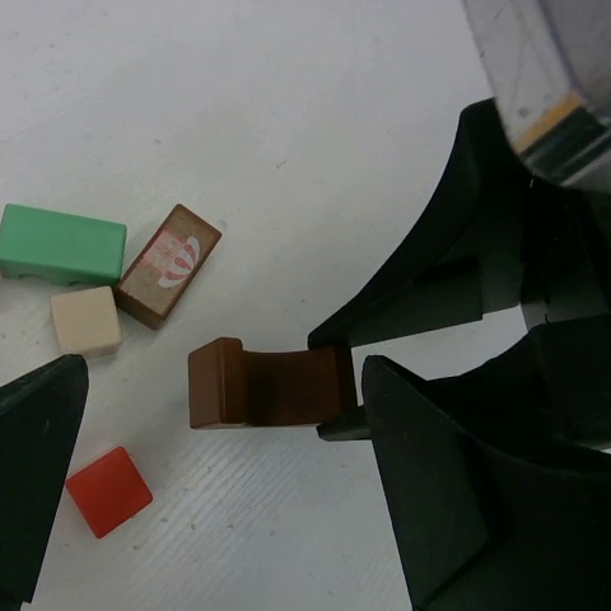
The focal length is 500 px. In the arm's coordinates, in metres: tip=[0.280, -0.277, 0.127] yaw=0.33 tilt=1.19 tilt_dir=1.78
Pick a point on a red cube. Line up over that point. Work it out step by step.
Red cube: pixel (107, 489)
Going straight down, the gripper lands at: (157, 432)
Gap right in the image ≈ -0.026 m
Gap up in the image ≈ -0.029 m
Image right, in the arm's axes = (cos(yaw), sin(yaw)) = (cos(0.33), sin(0.33)) = (0.946, 0.324)
Image up, in the arm's axes = (-sin(yaw), cos(yaw)) = (-0.324, 0.946)
Move = gap right × image right + gap up × image up = -0.026 × (0.946, 0.324) + (-0.029) × (-0.324, 0.946) = (-0.015, -0.036) m
New position = tip + move = (0.280, -0.277) + (-0.015, -0.036) = (0.265, -0.313) m
Distance to move = √((-0.015)² + (-0.036)²) = 0.039 m
Lined up before moving (within 0.02 m)? 0.039 ≥ 0.02, so no
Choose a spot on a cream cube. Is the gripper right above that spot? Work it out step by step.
Cream cube: pixel (84, 315)
Going straight down, the gripper lands at: (157, 432)
Gap right in the image ≈ -0.044 m
Gap up in the image ≈ 0.050 m
Image right, in the arm's axes = (cos(yaw), sin(yaw)) = (cos(0.33), sin(0.33)) = (0.946, 0.324)
Image up, in the arm's axes = (-sin(yaw), cos(yaw)) = (-0.324, 0.946)
Move = gap right × image right + gap up × image up = -0.044 × (0.946, 0.324) + 0.050 × (-0.324, 0.946) = (-0.058, 0.033) m
New position = tip + move = (0.280, -0.277) + (-0.058, 0.033) = (0.222, -0.244) m
Distance to move = √((-0.058)² + 0.033²) = 0.067 m
Lined up (within 0.02 m)? 0.067 ≥ 0.02, so no
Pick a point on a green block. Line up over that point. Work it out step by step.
Green block: pixel (63, 248)
Going straight down, the gripper lands at: (157, 432)
Gap right in the image ≈ -0.058 m
Gap up in the image ≈ 0.083 m
Image right, in the arm's axes = (cos(yaw), sin(yaw)) = (cos(0.33), sin(0.33)) = (0.946, 0.324)
Image up, in the arm's axes = (-sin(yaw), cos(yaw)) = (-0.324, 0.946)
Move = gap right × image right + gap up × image up = -0.058 × (0.946, 0.324) + 0.083 × (-0.324, 0.946) = (-0.082, 0.060) m
New position = tip + move = (0.280, -0.277) + (-0.082, 0.060) = (0.198, -0.217) m
Distance to move = √((-0.082)² + 0.060²) = 0.102 m
Lined up before moving (within 0.02 m)? 0.102 ≥ 0.02, so no
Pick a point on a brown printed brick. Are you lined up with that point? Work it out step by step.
Brown printed brick: pixel (155, 280)
Going straight down, the gripper lands at: (157, 432)
Gap right in the image ≈ -0.011 m
Gap up in the image ≈ 0.073 m
Image right, in the arm's axes = (cos(yaw), sin(yaw)) = (cos(0.33), sin(0.33)) = (0.946, 0.324)
Image up, in the arm's axes = (-sin(yaw), cos(yaw)) = (-0.324, 0.946)
Move = gap right × image right + gap up × image up = -0.011 × (0.946, 0.324) + 0.073 × (-0.324, 0.946) = (-0.034, 0.065) m
New position = tip + move = (0.280, -0.277) + (-0.034, 0.065) = (0.246, -0.212) m
Distance to move = √((-0.034)² + 0.065²) = 0.073 m
Lined up (within 0.02 m)? 0.073 ≥ 0.02, so no
